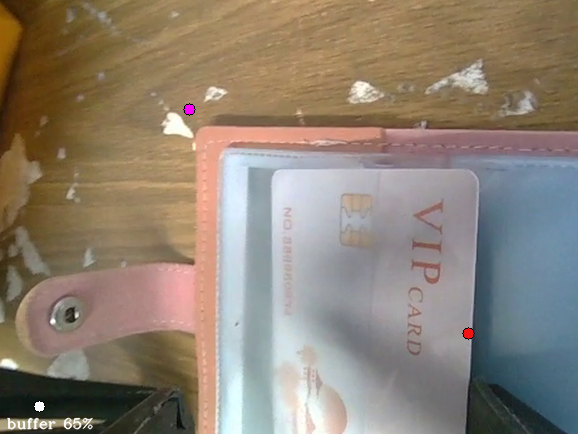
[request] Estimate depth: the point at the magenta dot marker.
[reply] 15.3 cm.
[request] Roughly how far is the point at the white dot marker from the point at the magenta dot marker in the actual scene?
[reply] 10.1 cm.
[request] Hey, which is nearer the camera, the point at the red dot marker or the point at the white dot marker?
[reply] The point at the red dot marker.
